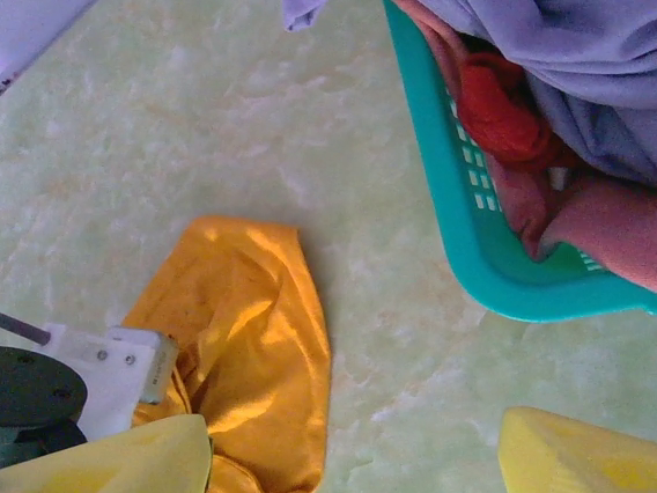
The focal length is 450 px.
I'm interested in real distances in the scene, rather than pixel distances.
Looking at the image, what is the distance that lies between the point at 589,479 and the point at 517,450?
2.3 centimetres

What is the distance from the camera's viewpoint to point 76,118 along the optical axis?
468mm

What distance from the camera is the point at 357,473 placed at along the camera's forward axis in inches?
12.03

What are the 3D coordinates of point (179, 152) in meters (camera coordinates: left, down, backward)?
(0.129, -0.082, -0.398)

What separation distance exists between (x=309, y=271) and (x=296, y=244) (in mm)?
26

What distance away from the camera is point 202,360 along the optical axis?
1.144ft

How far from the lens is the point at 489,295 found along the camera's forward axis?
17.0cm

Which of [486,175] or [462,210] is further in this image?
[486,175]

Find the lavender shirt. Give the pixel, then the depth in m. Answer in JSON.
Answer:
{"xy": [574, 58], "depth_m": 0.152}

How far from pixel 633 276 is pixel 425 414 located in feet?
0.574

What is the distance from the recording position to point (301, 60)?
0.344 m

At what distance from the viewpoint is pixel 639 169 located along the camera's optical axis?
183 mm

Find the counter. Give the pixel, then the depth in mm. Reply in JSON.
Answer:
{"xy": [204, 116], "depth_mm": 387}

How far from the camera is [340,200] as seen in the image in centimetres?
32.3

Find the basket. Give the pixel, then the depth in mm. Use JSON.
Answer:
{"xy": [458, 249], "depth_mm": 175}

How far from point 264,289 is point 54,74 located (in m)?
0.355

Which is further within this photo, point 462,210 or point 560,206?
point 560,206

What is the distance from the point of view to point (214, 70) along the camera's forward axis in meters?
0.384

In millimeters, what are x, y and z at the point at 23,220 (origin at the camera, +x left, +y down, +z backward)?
(334, -28, -503)

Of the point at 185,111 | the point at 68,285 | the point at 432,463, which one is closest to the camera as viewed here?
the point at 432,463
